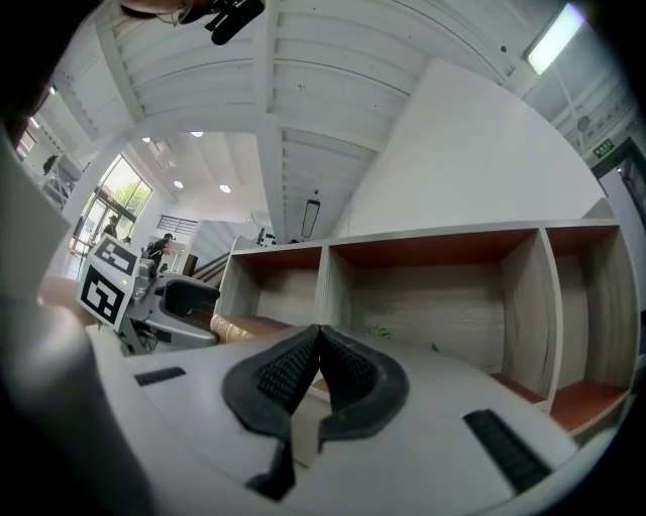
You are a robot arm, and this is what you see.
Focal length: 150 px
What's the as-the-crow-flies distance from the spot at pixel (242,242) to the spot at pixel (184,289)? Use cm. I'd say 25 centimeters.
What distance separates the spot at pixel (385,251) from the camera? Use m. That's 0.23 meters.
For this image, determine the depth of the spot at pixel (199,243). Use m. That's 2.53 meters.
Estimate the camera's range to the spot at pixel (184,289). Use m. The camera is 0.19 meters from the spot at pixel (184,289).
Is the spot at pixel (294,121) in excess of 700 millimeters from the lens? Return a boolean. True
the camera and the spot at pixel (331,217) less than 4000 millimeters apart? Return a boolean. True
